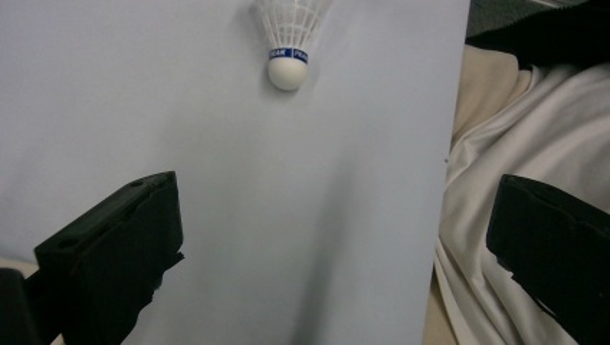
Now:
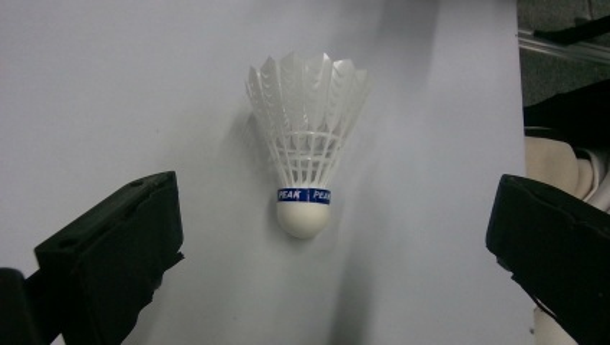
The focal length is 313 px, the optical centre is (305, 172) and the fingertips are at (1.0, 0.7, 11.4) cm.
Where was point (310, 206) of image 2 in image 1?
[293, 61]
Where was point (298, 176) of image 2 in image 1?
[284, 39]
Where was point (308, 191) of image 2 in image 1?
[292, 50]
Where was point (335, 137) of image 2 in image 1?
[312, 11]
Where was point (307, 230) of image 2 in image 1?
[288, 80]
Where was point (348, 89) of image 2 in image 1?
out of view
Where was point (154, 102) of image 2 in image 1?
out of view
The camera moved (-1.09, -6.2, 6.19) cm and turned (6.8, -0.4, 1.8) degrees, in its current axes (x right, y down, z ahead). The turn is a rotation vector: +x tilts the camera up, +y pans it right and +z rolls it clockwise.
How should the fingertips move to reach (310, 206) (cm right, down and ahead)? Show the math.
Match in image 1: (293, 61)
Lens distortion: small
Corrected for the turn = (293, 61) rotated by (-6.8, 0.4, -1.8) degrees = (293, 102)
Parallax in y = 102 - 206 = -104 px
Pixels from centre = 102 - 172 = -70 px
Depth = (focal length · move down - pixels from centre · move ahead) / parallax = (313 · (-6.2) - (-70) · 6.19) / (-104) = (-1940.6 - (-433.3)) / (-104) = -1507.3 / (-104) = 14.5 cm
Right of the camera = (x - centre x) · depth / focal length = (310 - 305) · 14.5 / 313 = 0.2 cm
Down from the camera = (y - centre y) · depth / focal length = (206 - 172) · 14.5 / 313 = 1.6 cm
From the fingertips = (right, down, depth) - fingertips = (0.2, 1.6, 14.5) - (1.0, 0.7, 11.4) = (-0.8, 0.9, 3.1) cm
Would the fingertips close on that exact spot? no
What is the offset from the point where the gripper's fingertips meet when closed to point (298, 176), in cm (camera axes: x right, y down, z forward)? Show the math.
Match in image 1: (284, 39)
Lens distortion: small
Corrected for the turn = (284, 39) rotated by (-6.8, 0.4, -1.8) degrees = (284, 82)
Parallax in y = 82 - 176 = -94 px
Pixels from centre = 82 - 172 = -90 px
Depth = (focal length · move down - pixels from centre · move ahead) / parallax = (313 · (-6.2) - (-90) · 6.19) / (-94) = (-1940.6 - (-557.1)) / (-94) = -1383.5 / (-94) = 14.7 cm
Right of the camera = (x - centre x) · depth / focal length = (298 - 305) · 14.7 / 313 = -0.3 cm
Down from the camera = (y - centre y) · depth / focal length = (176 - 172) · 14.7 / 313 = 0.2 cm
From the fingertips = (right, down, depth) - fingertips = (-0.3, 0.2, 14.7) - (1.0, 0.7, 11.4) = (-1.3, -0.5, 3.3) cm
Would the fingertips close on that exact spot? no
